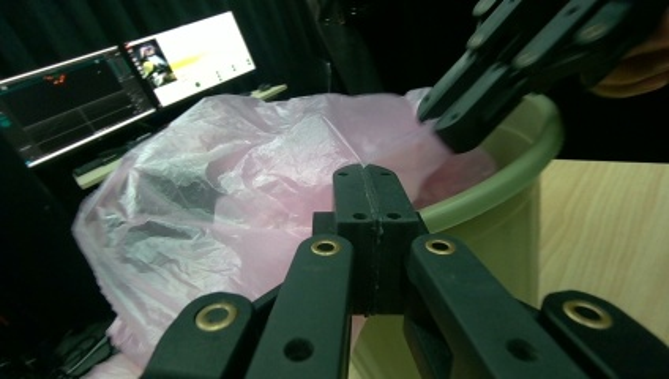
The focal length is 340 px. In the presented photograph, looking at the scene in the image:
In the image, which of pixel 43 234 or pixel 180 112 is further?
pixel 180 112

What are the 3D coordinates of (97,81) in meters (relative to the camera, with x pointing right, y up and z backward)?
(-1.120, 0.512, -1.600)

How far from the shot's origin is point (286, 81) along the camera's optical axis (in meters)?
2.326

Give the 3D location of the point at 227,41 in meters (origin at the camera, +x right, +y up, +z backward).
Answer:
(-0.605, 0.839, -1.933)

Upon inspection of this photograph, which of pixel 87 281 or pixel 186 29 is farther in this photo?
pixel 186 29

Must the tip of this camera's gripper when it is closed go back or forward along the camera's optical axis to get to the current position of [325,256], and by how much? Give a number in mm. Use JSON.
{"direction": "back", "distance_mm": 42}

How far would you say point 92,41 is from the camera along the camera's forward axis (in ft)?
5.535

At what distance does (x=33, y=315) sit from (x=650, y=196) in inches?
84.07

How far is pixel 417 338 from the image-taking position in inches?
2.93

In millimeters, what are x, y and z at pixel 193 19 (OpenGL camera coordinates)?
(-791, 952, -1903)

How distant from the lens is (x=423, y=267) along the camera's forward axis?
68mm

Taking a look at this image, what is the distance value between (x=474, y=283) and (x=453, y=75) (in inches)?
5.84

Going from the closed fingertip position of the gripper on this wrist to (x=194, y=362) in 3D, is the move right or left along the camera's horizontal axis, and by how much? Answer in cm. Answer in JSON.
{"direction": "left", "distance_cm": 3.0}

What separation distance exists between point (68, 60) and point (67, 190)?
0.620 metres

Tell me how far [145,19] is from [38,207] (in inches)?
42.82

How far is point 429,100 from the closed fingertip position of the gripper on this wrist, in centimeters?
9.8

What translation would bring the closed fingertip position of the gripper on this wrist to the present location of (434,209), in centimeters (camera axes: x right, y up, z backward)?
(3.5, -0.1, -3.8)

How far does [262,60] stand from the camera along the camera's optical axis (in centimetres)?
221.3

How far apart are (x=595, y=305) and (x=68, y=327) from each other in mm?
2088

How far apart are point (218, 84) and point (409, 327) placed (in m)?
2.076

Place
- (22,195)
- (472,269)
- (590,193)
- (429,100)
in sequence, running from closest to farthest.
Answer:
(472,269)
(429,100)
(590,193)
(22,195)

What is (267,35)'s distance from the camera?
87.38 inches

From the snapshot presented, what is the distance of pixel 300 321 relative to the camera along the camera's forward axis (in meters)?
0.055

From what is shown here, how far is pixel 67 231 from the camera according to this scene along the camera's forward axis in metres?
1.331

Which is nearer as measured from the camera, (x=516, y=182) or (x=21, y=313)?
(x=516, y=182)

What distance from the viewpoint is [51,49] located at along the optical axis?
159.6 cm

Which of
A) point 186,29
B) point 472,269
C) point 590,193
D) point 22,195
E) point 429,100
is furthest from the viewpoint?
point 186,29
